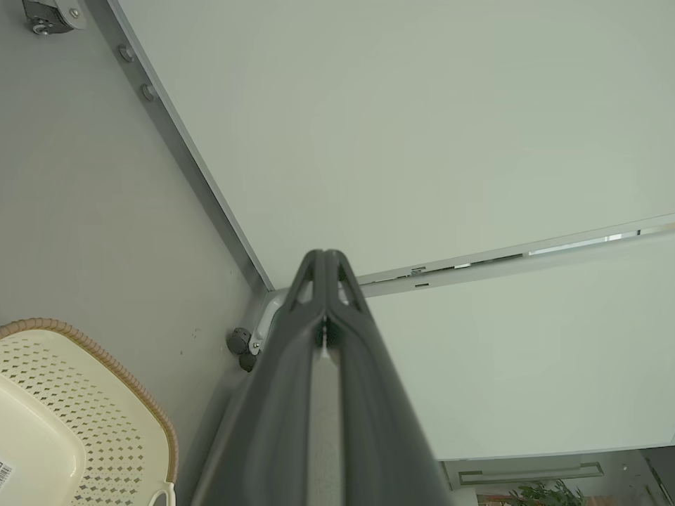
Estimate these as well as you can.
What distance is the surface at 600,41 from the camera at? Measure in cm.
59.3 cm
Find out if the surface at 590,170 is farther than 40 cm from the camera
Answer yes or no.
Yes
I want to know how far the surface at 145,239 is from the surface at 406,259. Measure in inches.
23.8 in
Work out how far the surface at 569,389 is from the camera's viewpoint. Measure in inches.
45.3 in
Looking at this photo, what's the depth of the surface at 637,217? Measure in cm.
78.4 cm
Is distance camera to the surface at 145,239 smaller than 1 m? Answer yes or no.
Yes
